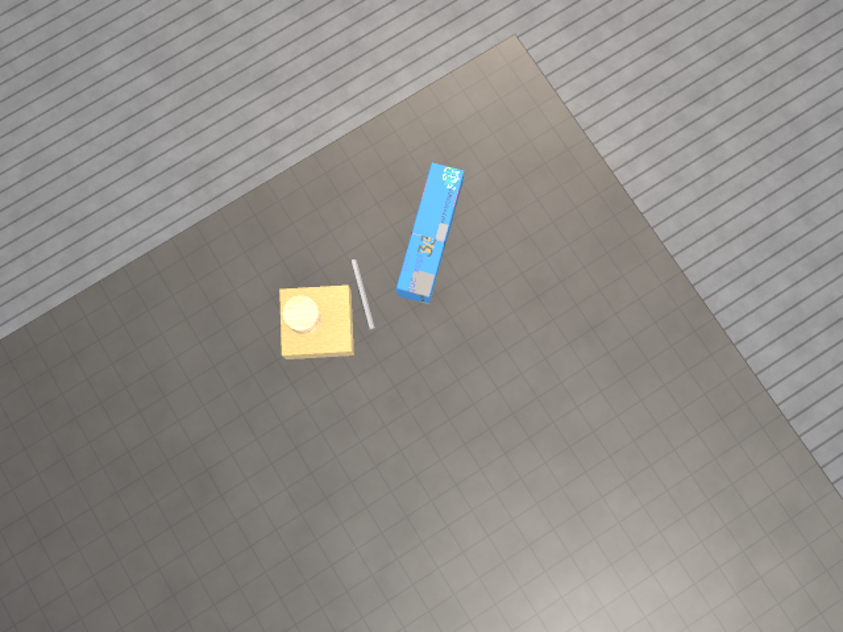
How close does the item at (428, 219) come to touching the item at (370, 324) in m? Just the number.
0.032
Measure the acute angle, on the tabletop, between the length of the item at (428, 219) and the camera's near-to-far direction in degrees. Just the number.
18
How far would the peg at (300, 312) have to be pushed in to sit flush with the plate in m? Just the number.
0.030
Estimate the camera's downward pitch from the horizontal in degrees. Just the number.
80
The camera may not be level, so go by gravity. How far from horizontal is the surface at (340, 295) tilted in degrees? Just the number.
0
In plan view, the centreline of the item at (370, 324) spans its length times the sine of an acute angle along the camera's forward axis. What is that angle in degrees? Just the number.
75
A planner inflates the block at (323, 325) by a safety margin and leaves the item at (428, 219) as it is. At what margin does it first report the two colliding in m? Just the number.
0.049
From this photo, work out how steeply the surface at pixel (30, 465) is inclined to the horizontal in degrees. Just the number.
0
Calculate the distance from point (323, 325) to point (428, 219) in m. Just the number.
0.156
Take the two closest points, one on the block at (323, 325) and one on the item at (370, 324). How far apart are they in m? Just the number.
0.007
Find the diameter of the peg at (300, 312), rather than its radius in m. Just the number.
0.035
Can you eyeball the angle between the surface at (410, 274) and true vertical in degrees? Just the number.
90
